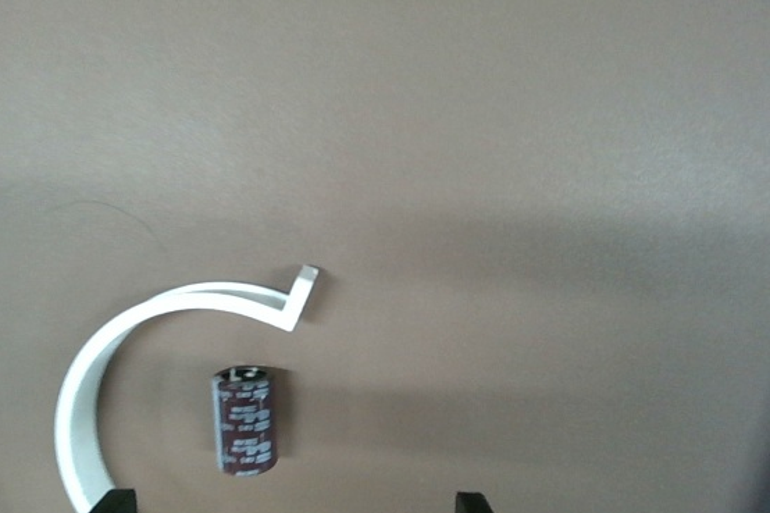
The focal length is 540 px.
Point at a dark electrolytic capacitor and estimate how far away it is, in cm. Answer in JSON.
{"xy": [243, 388], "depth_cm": 24.6}
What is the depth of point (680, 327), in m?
0.251
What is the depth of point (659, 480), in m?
0.268
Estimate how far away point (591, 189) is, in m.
0.240
